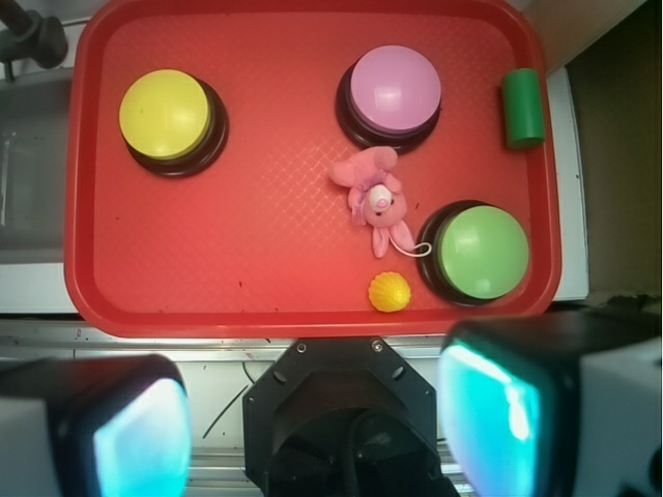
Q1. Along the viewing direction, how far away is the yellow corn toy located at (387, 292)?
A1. Maybe 29.5 centimetres.

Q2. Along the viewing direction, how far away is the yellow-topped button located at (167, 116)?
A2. Maybe 28.4 centimetres.

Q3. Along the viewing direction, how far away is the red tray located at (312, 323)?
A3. Maybe 29.6 centimetres.

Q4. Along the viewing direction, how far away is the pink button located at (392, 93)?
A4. Maybe 28.8 centimetres.

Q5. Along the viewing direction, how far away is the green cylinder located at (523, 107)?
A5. Maybe 29.8 centimetres.

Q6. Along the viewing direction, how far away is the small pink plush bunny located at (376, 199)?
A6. Maybe 28.3 centimetres.

